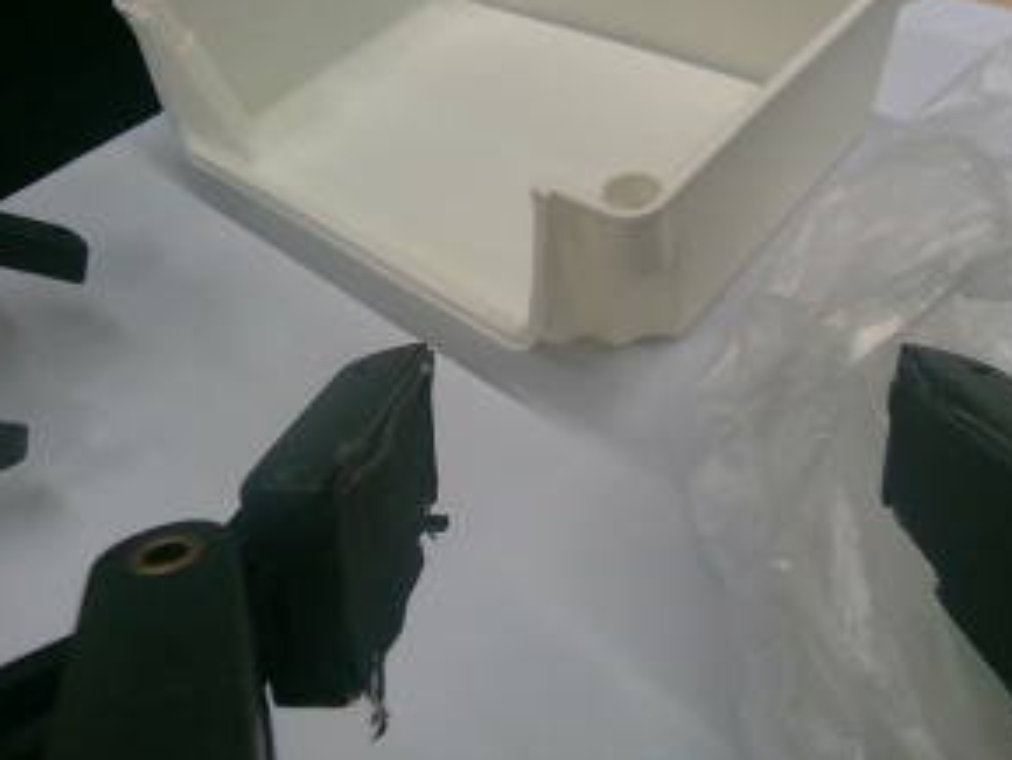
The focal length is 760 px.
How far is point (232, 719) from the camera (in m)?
0.049
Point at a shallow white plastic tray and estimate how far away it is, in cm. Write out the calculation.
Location: (534, 113)
Opposite edges: (180, 140), (852, 140)
Size in the image = 852 - 180 = 672 px
True size: about 29.8 cm
Depth = focal length * true size / size in the image = 760 * 29.8 / 672 = 33.7 cm
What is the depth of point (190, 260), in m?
0.338
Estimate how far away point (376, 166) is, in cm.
36.2
